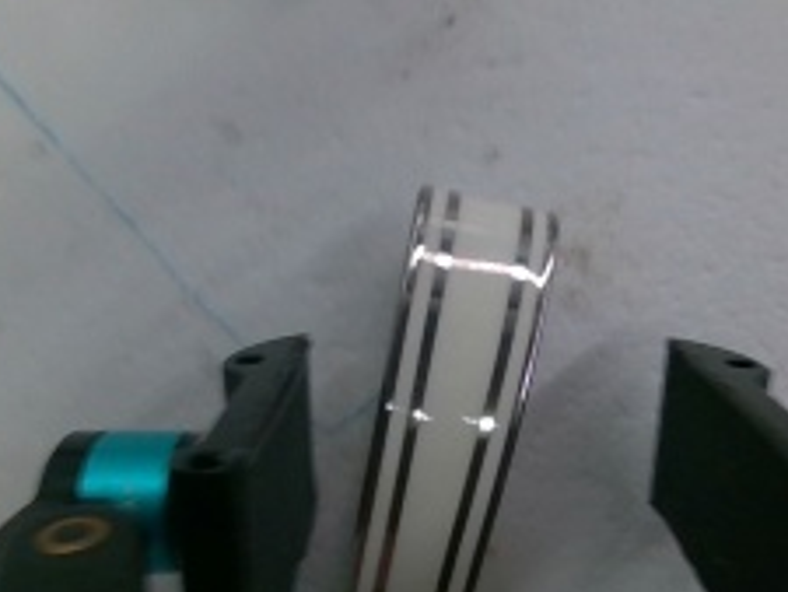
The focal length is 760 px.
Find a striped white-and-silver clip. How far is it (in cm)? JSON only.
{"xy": [457, 380], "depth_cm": 8.8}
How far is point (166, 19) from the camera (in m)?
0.11
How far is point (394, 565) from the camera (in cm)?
9.3
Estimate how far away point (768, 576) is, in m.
0.07
